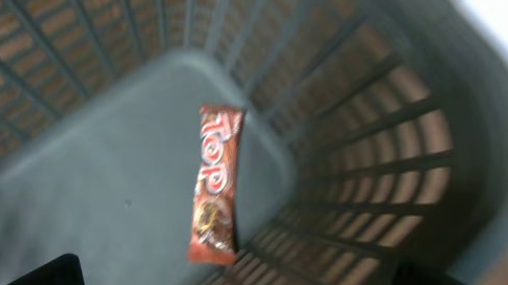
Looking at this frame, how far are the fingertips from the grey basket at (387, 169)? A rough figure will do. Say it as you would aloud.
One hundred ninety-four millimetres.
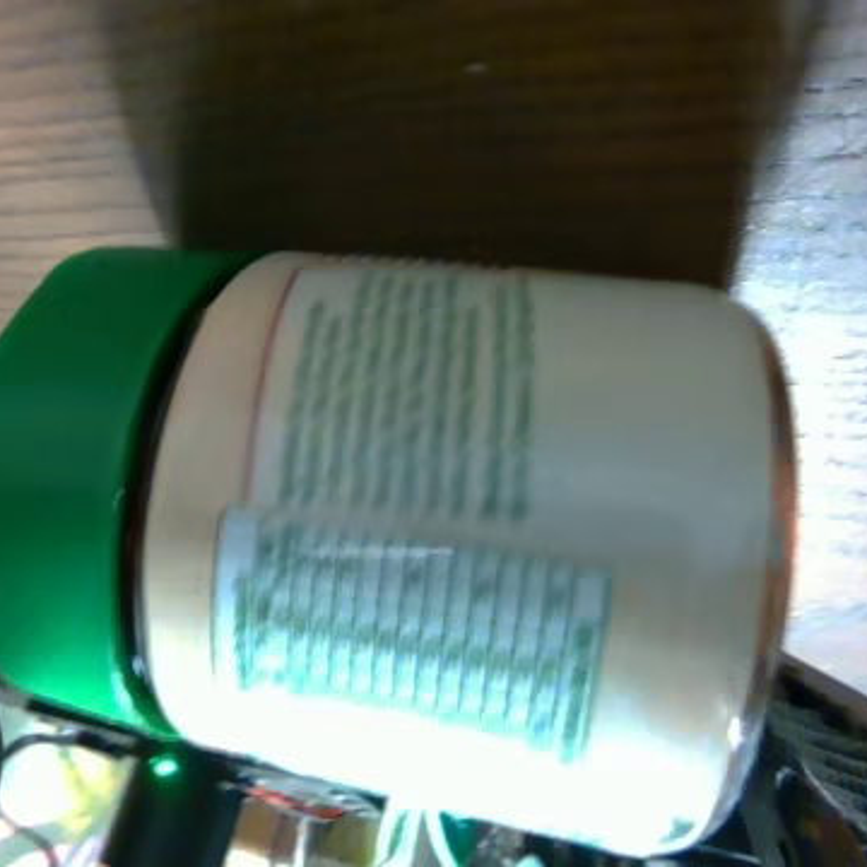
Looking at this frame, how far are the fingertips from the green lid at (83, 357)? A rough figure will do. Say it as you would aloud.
Fifty-two millimetres.
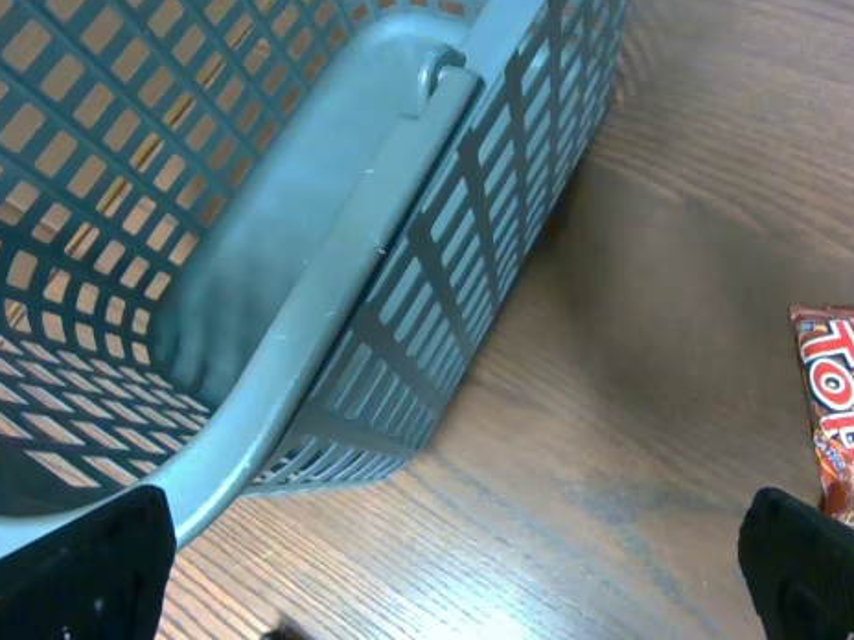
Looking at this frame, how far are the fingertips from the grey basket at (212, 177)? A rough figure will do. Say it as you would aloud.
Four hundred twelve millimetres.
